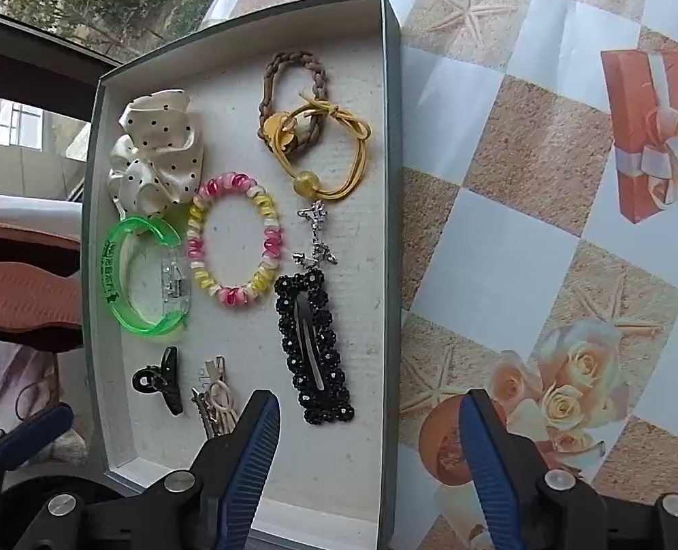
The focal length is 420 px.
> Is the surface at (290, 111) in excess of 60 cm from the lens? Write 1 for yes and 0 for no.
0
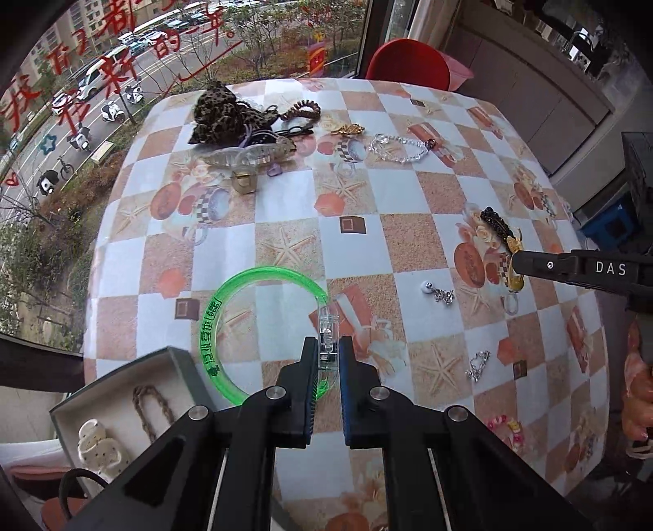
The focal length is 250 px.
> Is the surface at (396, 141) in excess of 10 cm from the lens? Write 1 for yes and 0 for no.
1
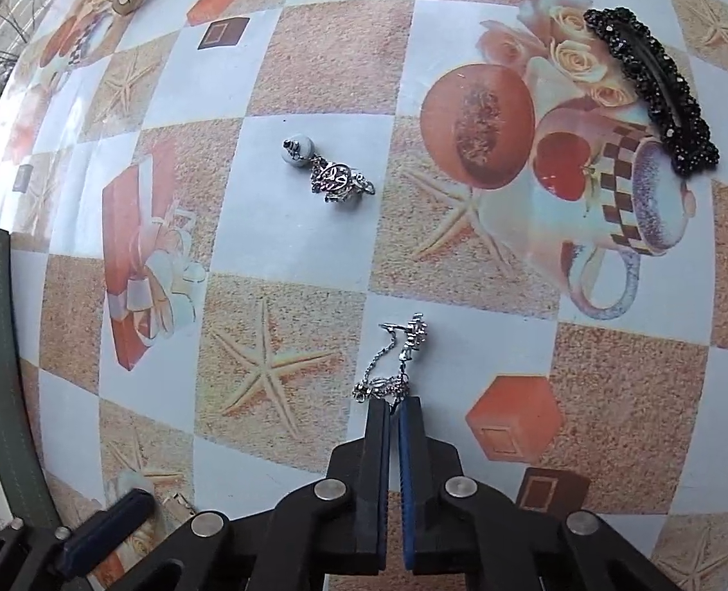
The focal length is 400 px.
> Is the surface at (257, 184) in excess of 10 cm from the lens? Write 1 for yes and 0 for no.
1
